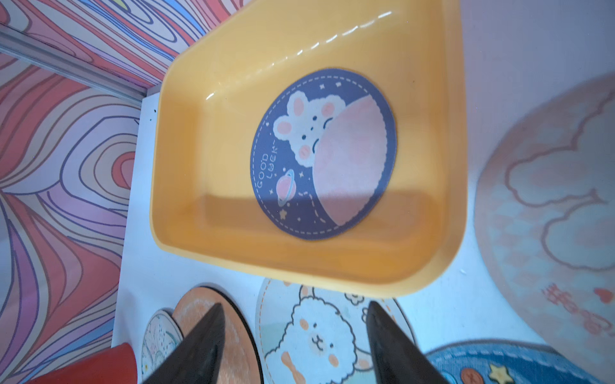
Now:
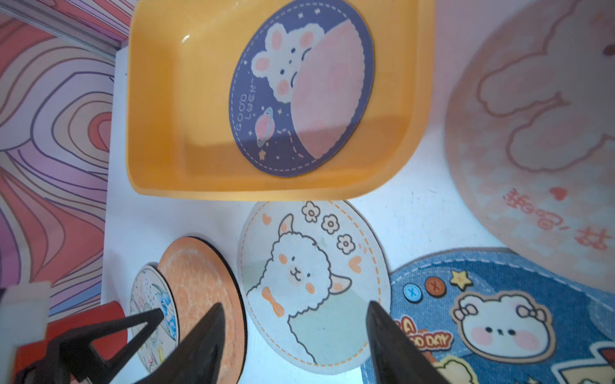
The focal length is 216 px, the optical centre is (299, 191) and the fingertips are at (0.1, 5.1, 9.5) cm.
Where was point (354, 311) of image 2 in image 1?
out of view
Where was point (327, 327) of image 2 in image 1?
out of view
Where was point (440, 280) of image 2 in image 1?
[477, 372]
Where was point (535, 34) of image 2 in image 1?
[563, 128]
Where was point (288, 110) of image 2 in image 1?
[309, 174]
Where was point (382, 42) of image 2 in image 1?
[403, 119]
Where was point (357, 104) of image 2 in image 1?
[381, 176]
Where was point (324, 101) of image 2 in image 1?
[346, 170]
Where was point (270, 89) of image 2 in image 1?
[292, 152]
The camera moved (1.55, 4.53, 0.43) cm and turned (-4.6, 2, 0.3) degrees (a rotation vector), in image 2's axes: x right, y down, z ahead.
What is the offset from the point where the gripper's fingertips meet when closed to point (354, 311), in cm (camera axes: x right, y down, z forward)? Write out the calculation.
Same point in image 1: out of view, so can't triangulate
Depth by eye ≈ 19.8 cm
Right of the camera ≈ 5.1 cm
Down from the camera ≈ 10.2 cm
Offset = (right, down, depth) - fingertips = (5.1, 10.2, 19.8) - (0.1, 5.1, 9.5) = (5.0, 5.1, 10.3) cm
Between the fingers? no
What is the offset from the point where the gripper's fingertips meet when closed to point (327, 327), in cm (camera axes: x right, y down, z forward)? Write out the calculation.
Same point in image 1: out of view, so can't triangulate
Depth by eye ≈ 21.1 cm
Right of the camera ≈ 2.8 cm
Down from the camera ≈ 12.4 cm
Offset = (right, down, depth) - fingertips = (2.8, 12.4, 21.1) - (0.1, 5.1, 9.5) = (2.7, 7.3, 11.6) cm
Between the fingers? no
